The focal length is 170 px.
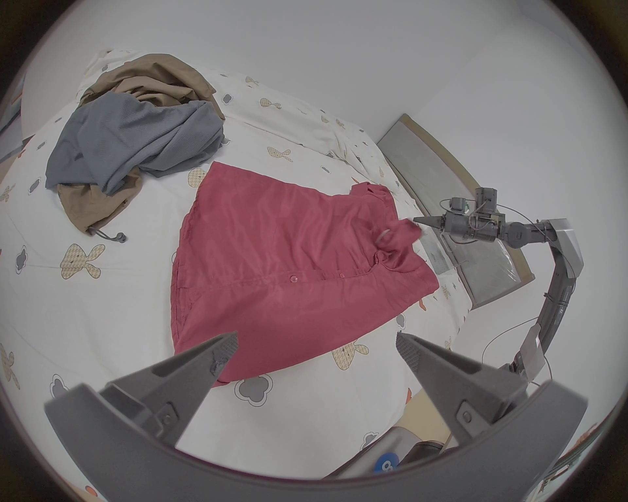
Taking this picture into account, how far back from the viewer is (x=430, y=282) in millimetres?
461

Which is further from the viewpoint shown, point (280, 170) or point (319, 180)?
point (319, 180)

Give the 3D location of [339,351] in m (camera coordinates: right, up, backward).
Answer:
(0.042, -0.161, -0.250)

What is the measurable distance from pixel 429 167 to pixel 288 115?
1.027 meters

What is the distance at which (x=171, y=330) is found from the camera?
14.7 cm

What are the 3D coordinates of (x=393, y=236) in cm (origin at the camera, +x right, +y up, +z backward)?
(21.5, 4.2, -43.1)

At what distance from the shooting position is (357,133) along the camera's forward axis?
0.970m

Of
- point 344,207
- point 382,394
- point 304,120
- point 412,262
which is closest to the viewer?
point 382,394

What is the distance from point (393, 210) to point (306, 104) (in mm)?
770

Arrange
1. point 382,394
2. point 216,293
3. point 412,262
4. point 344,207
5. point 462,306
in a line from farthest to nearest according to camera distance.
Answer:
point 462,306, point 412,262, point 344,207, point 382,394, point 216,293

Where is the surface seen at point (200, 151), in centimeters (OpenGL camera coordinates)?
(-22.1, 19.7, -26.4)

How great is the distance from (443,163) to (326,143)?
0.893 metres

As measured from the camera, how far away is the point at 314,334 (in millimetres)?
234

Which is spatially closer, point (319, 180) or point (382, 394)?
point (382, 394)

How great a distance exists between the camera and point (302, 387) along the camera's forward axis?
0.632 feet

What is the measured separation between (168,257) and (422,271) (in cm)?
61.5

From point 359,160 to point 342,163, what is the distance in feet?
0.276

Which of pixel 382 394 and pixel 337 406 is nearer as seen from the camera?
pixel 337 406

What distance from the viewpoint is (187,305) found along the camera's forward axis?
0.563ft

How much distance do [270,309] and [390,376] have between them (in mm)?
269

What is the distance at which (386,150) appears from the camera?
1290mm

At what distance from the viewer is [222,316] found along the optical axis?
18.5cm

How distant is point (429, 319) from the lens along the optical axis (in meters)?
0.432
